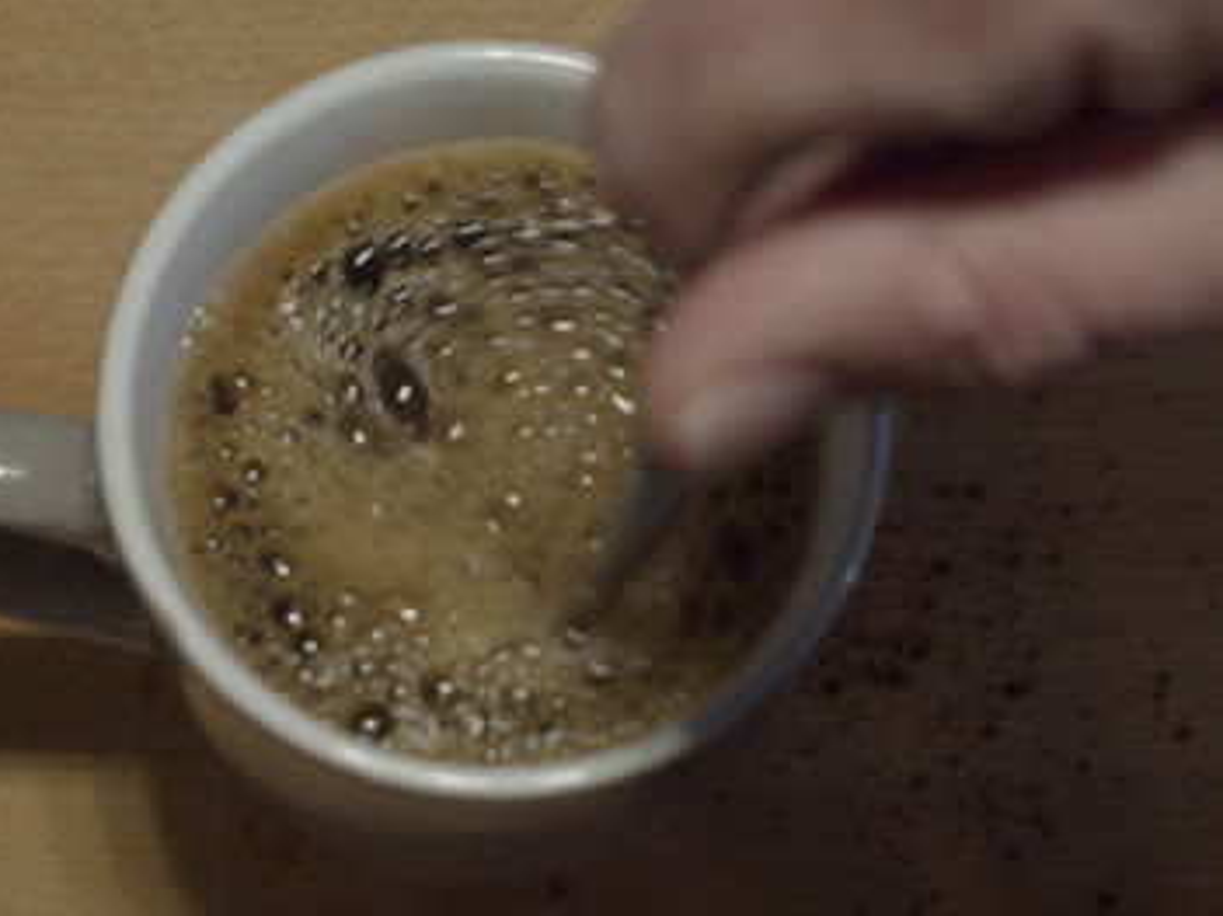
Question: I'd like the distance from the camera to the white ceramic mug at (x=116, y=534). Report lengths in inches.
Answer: 12.2in

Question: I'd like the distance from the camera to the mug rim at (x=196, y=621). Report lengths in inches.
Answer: 12.1in

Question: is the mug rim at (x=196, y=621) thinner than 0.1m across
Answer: yes

